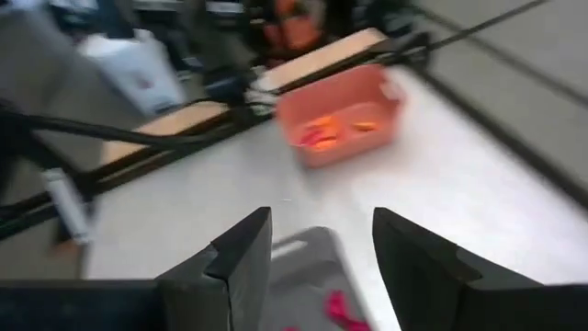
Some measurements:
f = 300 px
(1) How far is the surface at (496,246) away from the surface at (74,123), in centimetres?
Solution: around 67.9 cm
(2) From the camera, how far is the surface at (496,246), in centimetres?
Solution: around 37.9 cm
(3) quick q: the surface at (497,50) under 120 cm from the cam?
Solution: no
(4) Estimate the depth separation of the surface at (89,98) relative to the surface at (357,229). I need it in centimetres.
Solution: around 209.4 cm
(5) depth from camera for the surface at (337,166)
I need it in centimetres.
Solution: around 52.2 cm
